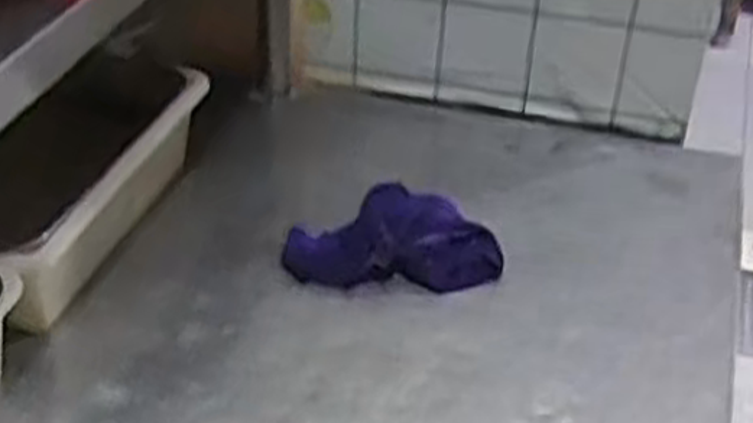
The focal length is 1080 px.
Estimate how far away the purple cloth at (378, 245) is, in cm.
100.4
